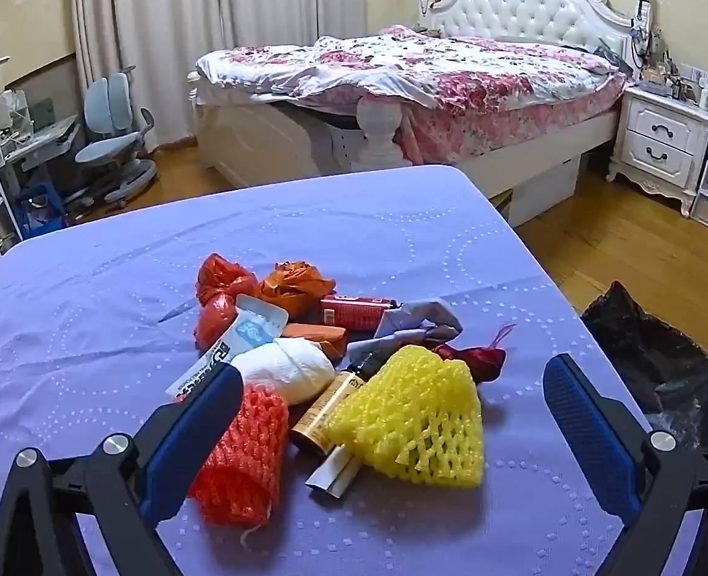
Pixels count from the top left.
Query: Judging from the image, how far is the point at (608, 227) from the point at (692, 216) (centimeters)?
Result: 64 cm
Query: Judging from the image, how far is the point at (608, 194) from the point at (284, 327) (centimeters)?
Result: 193 cm
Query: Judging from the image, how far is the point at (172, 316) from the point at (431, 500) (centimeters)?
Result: 25 cm
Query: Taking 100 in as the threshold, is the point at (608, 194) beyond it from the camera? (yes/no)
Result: no
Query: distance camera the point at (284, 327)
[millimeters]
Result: 243 mm
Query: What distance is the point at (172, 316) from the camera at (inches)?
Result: 12 in
